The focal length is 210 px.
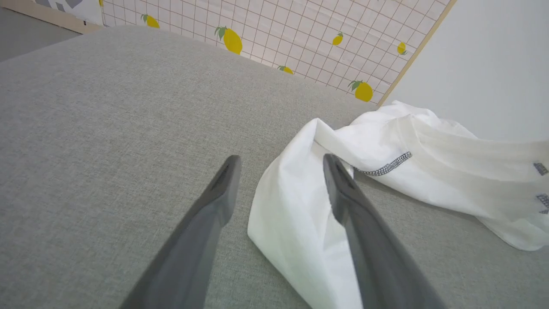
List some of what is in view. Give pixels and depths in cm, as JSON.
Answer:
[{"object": "sleeve", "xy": [296, 214], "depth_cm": 14.3}, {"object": "pale grid-patterned panel", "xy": [300, 34], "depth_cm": 79.7}]

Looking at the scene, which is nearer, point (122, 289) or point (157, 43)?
point (122, 289)

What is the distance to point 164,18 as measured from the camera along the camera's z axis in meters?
0.833

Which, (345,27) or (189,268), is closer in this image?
(189,268)

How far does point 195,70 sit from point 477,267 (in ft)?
1.271

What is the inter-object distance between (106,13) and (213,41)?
47.5cm

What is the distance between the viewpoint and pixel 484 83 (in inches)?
37.70

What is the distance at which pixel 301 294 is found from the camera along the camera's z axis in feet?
0.420

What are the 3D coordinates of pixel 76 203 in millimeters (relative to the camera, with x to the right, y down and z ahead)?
(-131, 38, 134)

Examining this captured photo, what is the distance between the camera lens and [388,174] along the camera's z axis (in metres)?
0.221

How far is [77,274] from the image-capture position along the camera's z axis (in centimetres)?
11.0

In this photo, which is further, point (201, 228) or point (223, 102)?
point (223, 102)

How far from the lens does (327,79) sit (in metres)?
0.889

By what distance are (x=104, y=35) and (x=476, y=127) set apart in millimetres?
1586

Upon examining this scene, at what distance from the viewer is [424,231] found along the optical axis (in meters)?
0.197

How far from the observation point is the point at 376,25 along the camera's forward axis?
74.1 centimetres

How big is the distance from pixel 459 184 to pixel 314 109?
19.7 centimetres

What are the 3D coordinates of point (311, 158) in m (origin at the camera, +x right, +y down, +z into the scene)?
(0.038, 0.012, 0.212)
